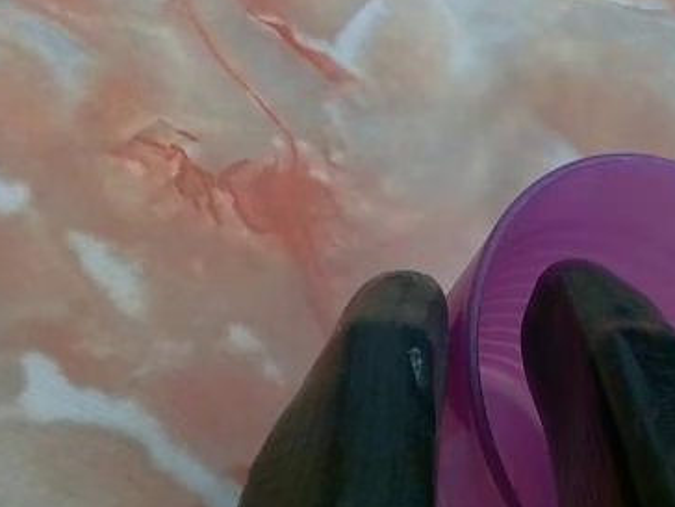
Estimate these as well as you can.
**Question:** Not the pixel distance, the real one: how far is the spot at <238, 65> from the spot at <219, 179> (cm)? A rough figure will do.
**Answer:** Looks like 4cm.

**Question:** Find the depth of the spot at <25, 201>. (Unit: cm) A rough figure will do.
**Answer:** 18cm, roughly.

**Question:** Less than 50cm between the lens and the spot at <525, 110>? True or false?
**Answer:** true

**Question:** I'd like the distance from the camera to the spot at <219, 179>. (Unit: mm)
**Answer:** Estimated at 192mm.

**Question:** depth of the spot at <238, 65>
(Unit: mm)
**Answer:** Looks like 209mm.

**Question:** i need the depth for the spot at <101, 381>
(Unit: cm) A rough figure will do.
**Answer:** It's 16cm away.

